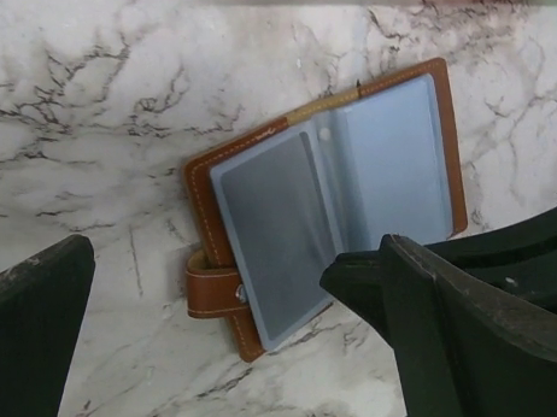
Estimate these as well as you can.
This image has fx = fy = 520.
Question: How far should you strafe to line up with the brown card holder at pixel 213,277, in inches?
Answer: Roughly 0.5 inches left.

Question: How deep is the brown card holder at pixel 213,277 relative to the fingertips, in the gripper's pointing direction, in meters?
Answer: About 0.031 meters, forward only.

